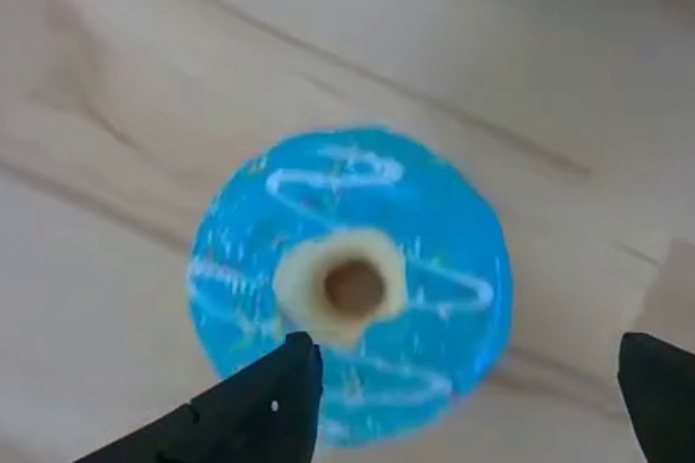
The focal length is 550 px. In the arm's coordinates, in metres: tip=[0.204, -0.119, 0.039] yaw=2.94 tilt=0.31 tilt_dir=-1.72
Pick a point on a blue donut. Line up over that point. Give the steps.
Blue donut: at (350, 284)
Going straight down, the gripper lands at: (465, 335)
Gap right in the picture ≈ -0.030 m
Gap up in the picture ≈ 0.011 m
Picture right, in the arm's axes = (cos(yaw), sin(yaw)) = (cos(2.94), sin(2.94)) = (-0.980, 0.200)
Picture up, in the arm's axes = (-sin(yaw), cos(yaw)) = (-0.200, -0.980)
Move = gap right × picture right + gap up × picture up = -0.030 × (-0.980, 0.200) + 0.011 × (-0.200, -0.980) = (0.027, -0.017) m
New position = tip + move = (0.204, -0.119) + (0.027, -0.017) = (0.231, -0.136) m
Distance to move = √(0.027² + (-0.017)²) = 0.032 m
Lined up already (within 0.02 m)? 0.032 ≥ 0.02, so no
